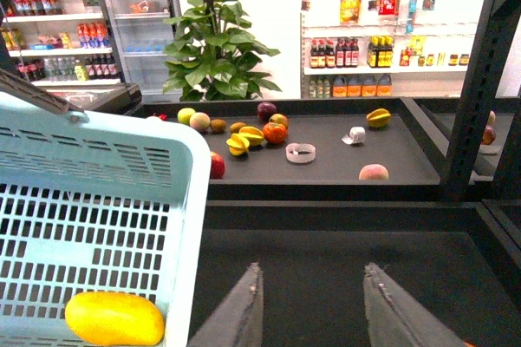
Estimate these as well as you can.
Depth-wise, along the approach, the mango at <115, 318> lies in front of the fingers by 21.6 cm.
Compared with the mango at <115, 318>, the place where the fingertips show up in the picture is higher.
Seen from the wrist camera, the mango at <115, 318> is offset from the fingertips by 21.1 cm to the left.
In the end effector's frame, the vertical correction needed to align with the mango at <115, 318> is 27.9 cm down.
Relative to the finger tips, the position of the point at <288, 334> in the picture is lower.
